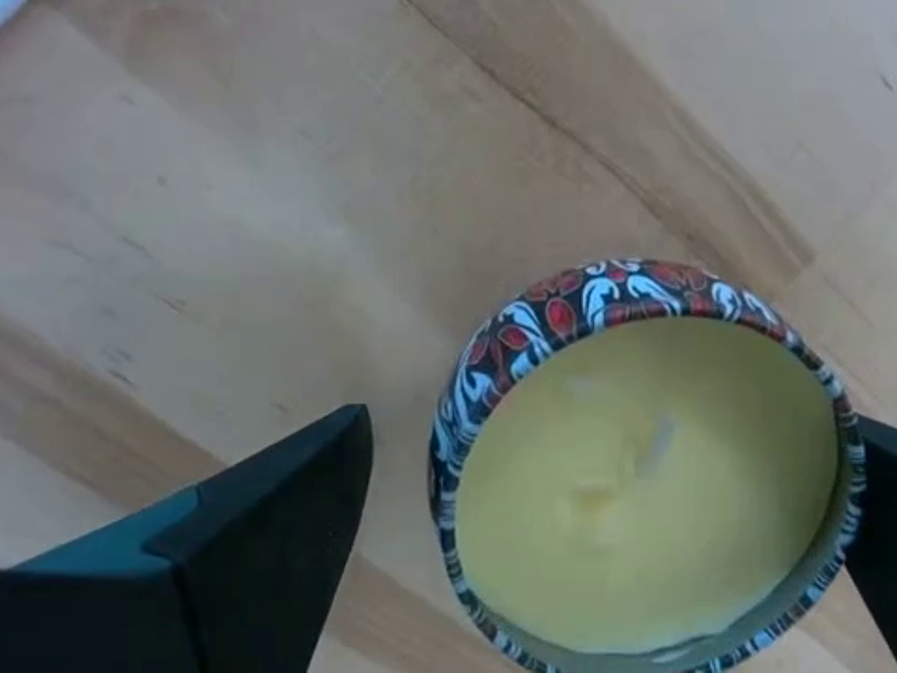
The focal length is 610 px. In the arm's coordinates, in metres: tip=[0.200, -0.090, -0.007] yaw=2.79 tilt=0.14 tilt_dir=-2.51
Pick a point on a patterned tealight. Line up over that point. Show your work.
Patterned tealight: at (643, 468)
Going straight down, the gripper lands at: (600, 439)
Error right in the image ≈ 0.005 m
Error up in the image ≈ 0.001 m
Image right, in the arm's axes = (cos(yaw), sin(yaw)) = (cos(2.79), sin(2.79)) = (-0.939, 0.344)
Image up, in the arm's axes = (-sin(yaw), cos(yaw)) = (-0.344, -0.939)
Move = error right * image right + error up * image up = 0.005 * (-0.939, 0.344) + 0.001 * (-0.344, -0.939) = (-0.005, 0.001) m
Target = tip + move = (0.200, -0.090) + (-0.005, 0.001) = (0.195, -0.089) m
Distance to move = sqrt((-0.005)^2 + 0.001^2) = 0.005 m
Lined up before moving (within 0.02 m)? 0.005 < 0.02, so yes
